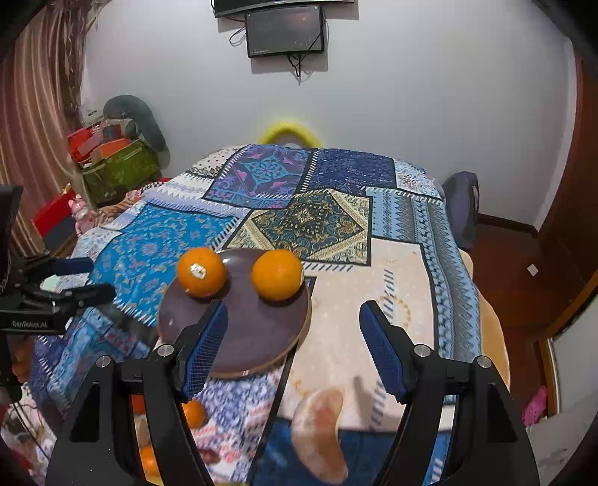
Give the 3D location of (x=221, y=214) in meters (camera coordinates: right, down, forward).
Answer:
(-0.144, -0.069, 0.455)

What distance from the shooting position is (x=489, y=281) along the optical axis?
0.94 metres

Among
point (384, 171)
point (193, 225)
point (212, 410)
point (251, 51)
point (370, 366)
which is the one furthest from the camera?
point (251, 51)

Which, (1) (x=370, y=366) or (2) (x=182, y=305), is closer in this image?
(1) (x=370, y=366)

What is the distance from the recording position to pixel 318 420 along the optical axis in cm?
17.0

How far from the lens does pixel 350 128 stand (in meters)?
1.12

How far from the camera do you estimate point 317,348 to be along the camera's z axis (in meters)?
0.24

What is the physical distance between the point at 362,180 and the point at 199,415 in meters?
0.49

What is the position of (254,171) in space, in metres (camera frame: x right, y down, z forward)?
(-0.091, -0.187, 0.537)

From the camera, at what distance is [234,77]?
101.6cm

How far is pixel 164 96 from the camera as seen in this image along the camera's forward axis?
1104 millimetres

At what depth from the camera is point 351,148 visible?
1.21 meters

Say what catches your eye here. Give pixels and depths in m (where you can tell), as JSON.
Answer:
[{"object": "yellow ring", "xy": [291, 128]}, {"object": "patterned cloth", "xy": [336, 209], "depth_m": 0.420}, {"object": "wall screen", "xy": [286, 32]}]

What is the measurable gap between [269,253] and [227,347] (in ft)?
0.40

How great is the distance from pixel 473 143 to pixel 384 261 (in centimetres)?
129.9

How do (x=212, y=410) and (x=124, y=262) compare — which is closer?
(x=212, y=410)

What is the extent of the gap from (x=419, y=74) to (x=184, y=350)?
4.534 ft

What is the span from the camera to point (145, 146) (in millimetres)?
1260
